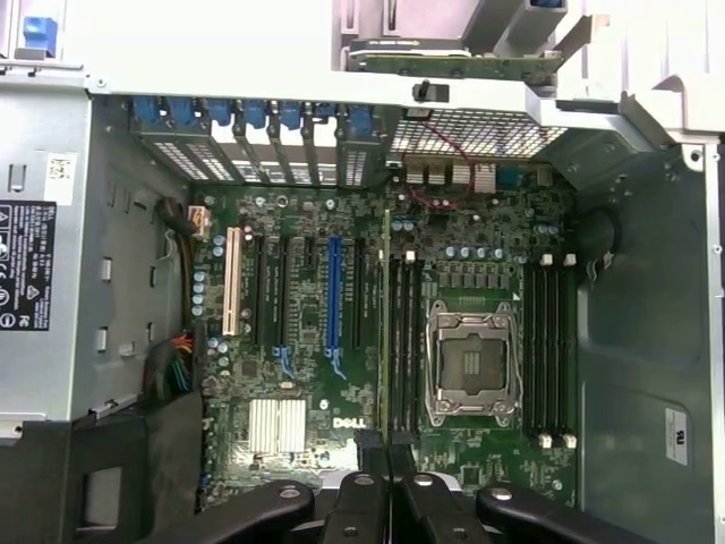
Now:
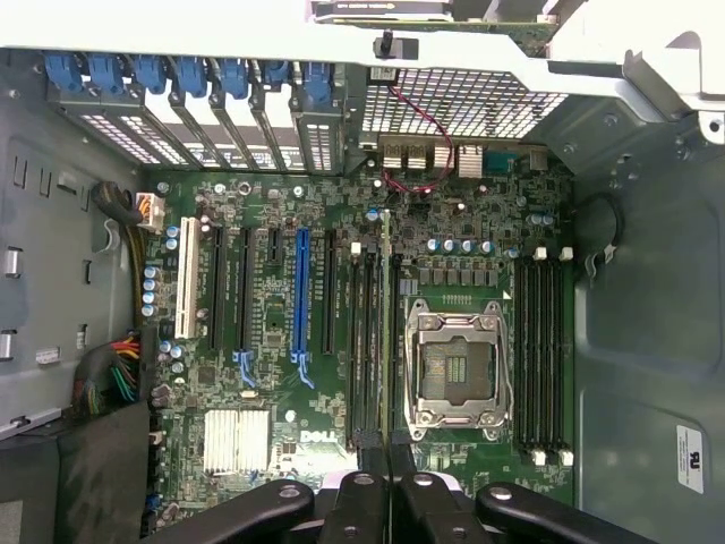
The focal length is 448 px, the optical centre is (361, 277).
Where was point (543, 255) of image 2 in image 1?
[549, 261]
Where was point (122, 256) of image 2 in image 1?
[176, 262]
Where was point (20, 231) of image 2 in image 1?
[111, 243]
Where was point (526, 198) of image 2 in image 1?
[533, 210]
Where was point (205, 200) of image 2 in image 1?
[247, 211]
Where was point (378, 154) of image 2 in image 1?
[402, 171]
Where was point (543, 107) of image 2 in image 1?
[550, 133]
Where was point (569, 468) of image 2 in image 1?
[572, 451]
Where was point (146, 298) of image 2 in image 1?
[196, 299]
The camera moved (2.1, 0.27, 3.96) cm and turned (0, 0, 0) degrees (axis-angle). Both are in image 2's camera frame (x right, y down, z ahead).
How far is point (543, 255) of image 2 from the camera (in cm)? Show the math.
In image 1: (549, 261)
Lens distortion: small
Without the rotation = (549, 261) rotated by (0, 0, 0) degrees = (549, 261)
Parallax in x = 549 - 543 = 6 px, too small to triangulate
Depth ~ 32.1 cm
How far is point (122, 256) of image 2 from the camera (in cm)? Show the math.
In image 1: (176, 262)
Lens distortion: small
Without the rotation = (176, 262) rotated by (0, 0, 0) degrees = (176, 262)
Parallax in x = 176 - 122 = 54 px
Pixels from centre = 176 - 361 = -185 px
Depth = (focal length * move right - pixels from centre * move ahead) / parallax = (448 * 2.1 - (-185) * 3.96) / 54 = (940.8 - (-732.6)) / 54 = 1673.4 / 54 = 31.0 cm
